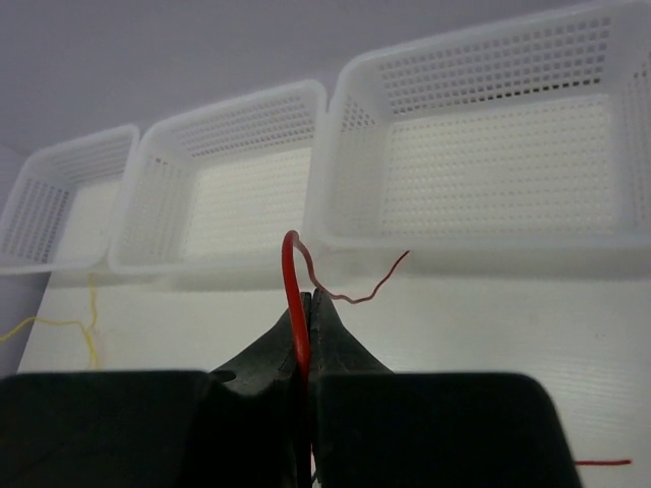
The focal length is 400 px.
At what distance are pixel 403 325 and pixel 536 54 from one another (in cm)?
34.3

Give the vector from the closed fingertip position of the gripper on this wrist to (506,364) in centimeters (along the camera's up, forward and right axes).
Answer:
(-10.2, 26.4, 19.0)

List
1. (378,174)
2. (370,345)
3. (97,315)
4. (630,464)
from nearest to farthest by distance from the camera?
(630,464) → (370,345) → (378,174) → (97,315)

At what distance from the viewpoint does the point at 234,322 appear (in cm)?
58.4

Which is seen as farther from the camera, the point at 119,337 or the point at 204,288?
the point at 119,337

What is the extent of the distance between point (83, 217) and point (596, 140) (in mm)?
903

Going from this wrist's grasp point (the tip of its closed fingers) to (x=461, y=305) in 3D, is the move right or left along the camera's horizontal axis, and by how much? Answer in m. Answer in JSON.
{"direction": "right", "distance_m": 0.157}

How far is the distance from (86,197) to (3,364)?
36.3cm

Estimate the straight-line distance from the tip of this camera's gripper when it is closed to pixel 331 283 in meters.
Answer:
0.39

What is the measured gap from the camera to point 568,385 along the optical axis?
15.13 inches

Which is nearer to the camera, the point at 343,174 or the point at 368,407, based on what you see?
the point at 368,407

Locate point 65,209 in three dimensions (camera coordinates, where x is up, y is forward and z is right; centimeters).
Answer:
(8.0, 86.1, -56.7)

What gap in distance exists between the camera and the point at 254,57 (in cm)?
52.5

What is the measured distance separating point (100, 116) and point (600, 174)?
74.7 cm

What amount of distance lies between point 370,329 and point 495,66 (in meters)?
0.35

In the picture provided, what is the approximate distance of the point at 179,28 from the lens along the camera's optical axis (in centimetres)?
49.3

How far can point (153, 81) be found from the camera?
59.0 centimetres

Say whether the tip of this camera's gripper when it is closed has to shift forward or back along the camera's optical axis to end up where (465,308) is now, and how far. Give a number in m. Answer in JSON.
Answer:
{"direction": "forward", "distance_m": 0.302}

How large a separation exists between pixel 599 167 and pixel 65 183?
0.97m

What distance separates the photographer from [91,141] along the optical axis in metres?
0.73

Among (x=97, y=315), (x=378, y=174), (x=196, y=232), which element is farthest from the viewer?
(x=97, y=315)

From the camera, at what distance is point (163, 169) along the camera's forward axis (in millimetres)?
678

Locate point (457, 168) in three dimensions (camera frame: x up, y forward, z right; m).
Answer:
(0.100, 0.509, 0.165)

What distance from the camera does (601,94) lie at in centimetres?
45.9

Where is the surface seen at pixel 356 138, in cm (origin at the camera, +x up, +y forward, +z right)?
(14.0, 52.0, 3.8)

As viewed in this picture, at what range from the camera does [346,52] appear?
50.3 centimetres

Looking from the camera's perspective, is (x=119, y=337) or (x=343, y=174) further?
(x=119, y=337)
